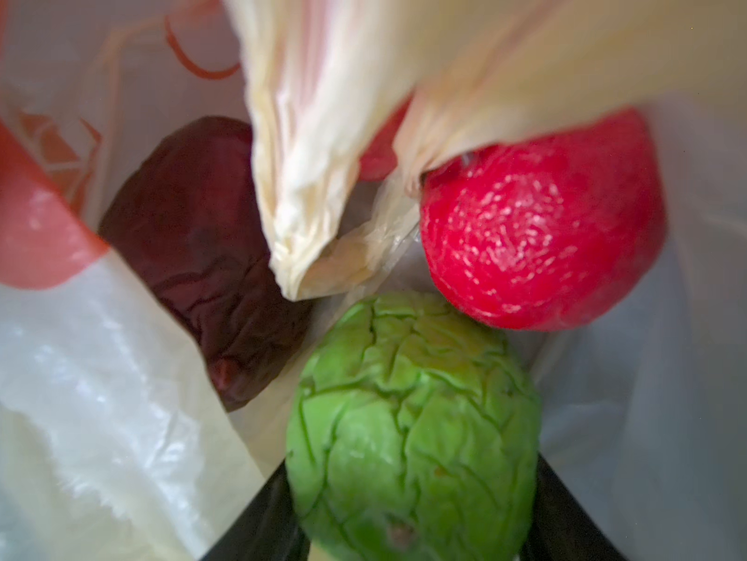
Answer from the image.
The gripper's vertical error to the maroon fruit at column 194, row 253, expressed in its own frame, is 0.054 m up.
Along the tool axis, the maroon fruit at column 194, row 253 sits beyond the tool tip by 0.018 m.
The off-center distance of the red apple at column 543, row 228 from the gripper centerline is 0.025 m to the right.
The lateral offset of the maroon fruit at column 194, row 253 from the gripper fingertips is 0.063 m to the left.
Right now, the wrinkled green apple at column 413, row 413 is 0.042 m from the gripper tips.
